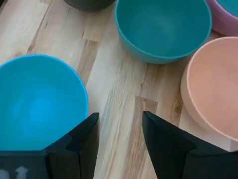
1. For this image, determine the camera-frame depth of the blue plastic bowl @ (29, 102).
25.6 cm.
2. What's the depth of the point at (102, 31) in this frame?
32.0 cm.
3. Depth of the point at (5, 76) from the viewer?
21.6 cm.
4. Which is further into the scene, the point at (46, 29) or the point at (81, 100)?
The point at (46, 29).
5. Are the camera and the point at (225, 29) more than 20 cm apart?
Yes.
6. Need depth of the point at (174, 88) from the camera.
30.0 cm.
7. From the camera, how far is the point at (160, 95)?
29.4 cm.
